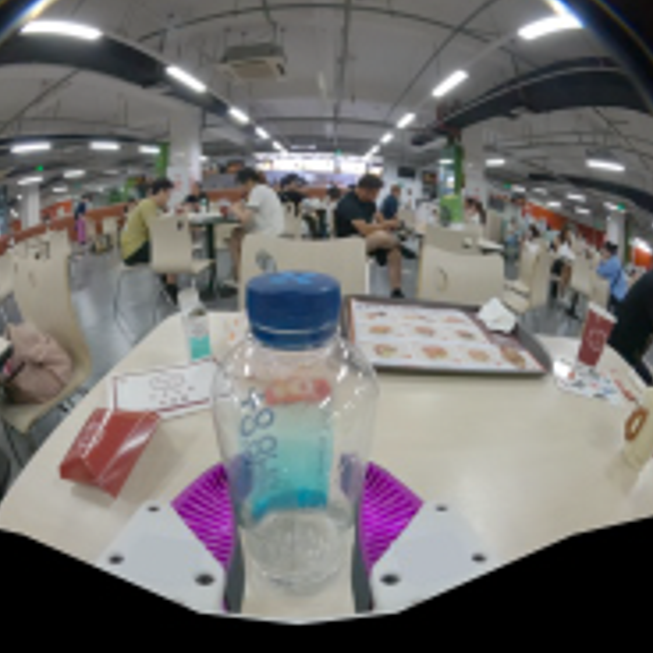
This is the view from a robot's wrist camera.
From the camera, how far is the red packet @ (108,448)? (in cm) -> 22.6 cm
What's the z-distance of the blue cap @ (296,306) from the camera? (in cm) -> 7.9 cm
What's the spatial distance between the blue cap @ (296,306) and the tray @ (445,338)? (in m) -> 0.511 m
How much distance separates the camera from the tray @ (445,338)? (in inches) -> 21.2 in
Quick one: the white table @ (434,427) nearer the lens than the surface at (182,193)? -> yes
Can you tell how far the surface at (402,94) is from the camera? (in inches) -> 182.4 in
